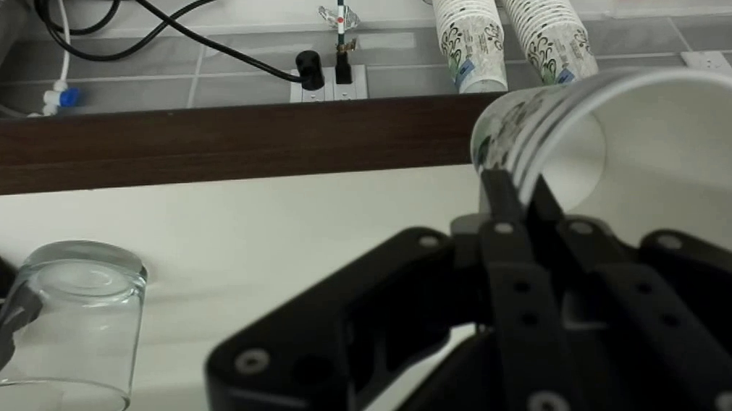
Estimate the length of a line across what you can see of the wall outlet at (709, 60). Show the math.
True size: about 8.6 cm
Edge pixels: (680, 54), (730, 65)
Size in pixels = sqrt((730 - 680)^2 + (65 - 54)^2) = 51 px
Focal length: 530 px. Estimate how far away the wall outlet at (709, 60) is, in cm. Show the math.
Distance = focal length * true size / size in pixels = 530 * 8.6 / 51 = 89.4 cm
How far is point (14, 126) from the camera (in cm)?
30.9
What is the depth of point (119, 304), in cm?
34.4
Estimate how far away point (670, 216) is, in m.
0.211
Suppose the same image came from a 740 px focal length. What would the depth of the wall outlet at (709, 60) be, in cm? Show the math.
Distance = focal length * true size / size in pixels = 740 * 8.6 / 51 = 124.8 cm
